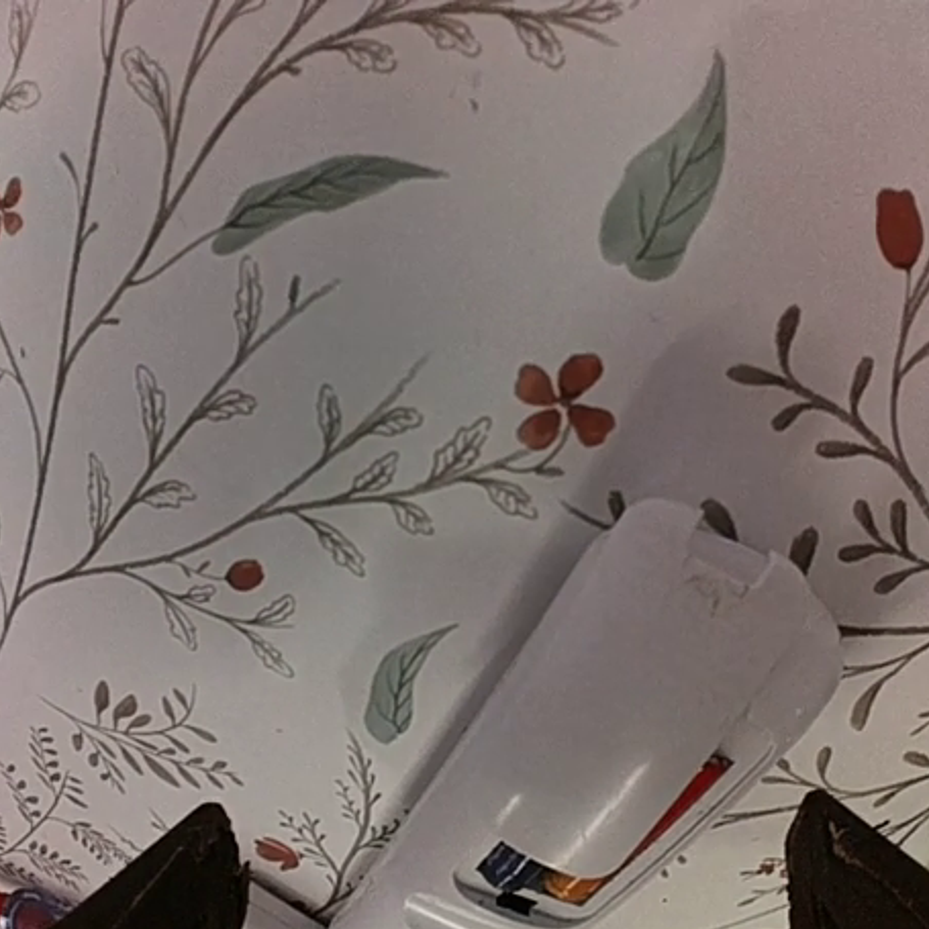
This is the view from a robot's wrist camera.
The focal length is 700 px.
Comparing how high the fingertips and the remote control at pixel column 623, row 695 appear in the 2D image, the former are lower.
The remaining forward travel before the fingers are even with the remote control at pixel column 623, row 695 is 6 millimeters.
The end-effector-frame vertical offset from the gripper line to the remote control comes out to 25 millimeters up.
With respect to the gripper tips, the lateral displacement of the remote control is 14 millimeters to the right.
